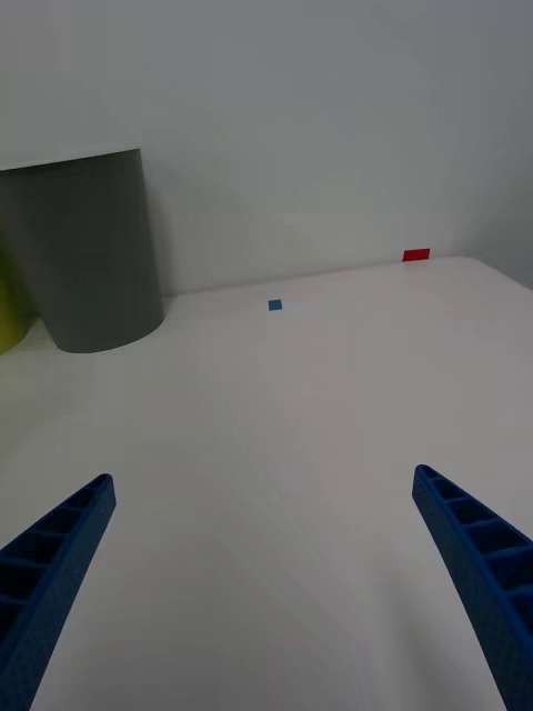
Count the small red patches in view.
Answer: There is one small red patch.
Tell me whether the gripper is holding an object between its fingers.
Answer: No, it's empty.
Tell me the depth offset from pixel (100, 469) to pixel (270, 87). Reply in plain English.
Answer: Estimated 20.5 cm.
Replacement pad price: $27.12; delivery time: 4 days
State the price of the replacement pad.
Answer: $27.12
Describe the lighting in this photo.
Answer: The lighting is dim and soft, with darker edges.
